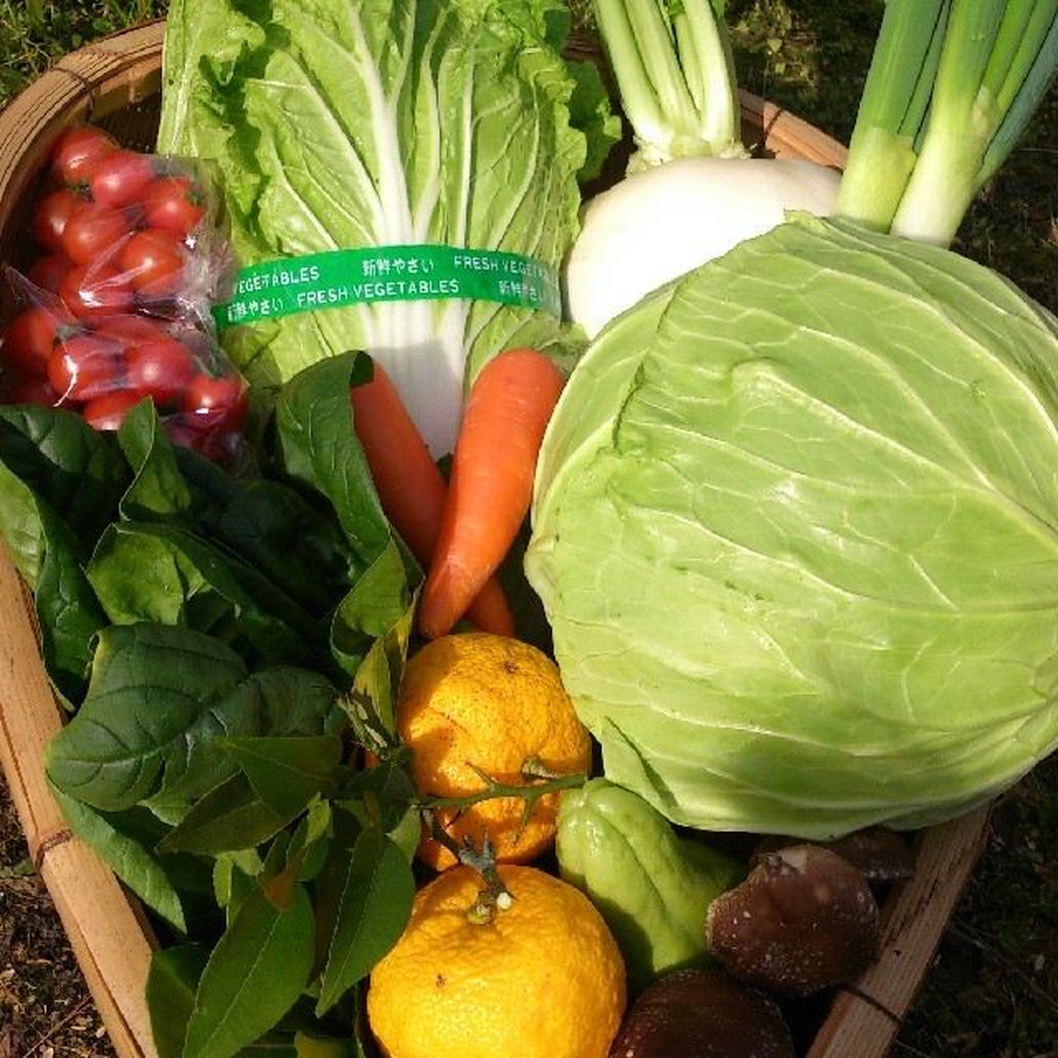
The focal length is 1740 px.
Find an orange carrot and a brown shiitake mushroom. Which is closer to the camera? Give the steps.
Orange carrot: at (488, 481), depth ≈ 73.5 cm
Brown shiitake mushroom: at (703, 1020), depth ≈ 62.7 cm
Comparison: 62.7 < 73.5
Answer: brown shiitake mushroom
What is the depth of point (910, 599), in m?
0.616
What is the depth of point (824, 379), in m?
0.626
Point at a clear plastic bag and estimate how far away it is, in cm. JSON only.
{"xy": [128, 232], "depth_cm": 77.7}
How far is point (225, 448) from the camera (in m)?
0.748
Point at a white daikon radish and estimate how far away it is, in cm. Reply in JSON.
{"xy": [680, 223], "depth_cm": 79.1}
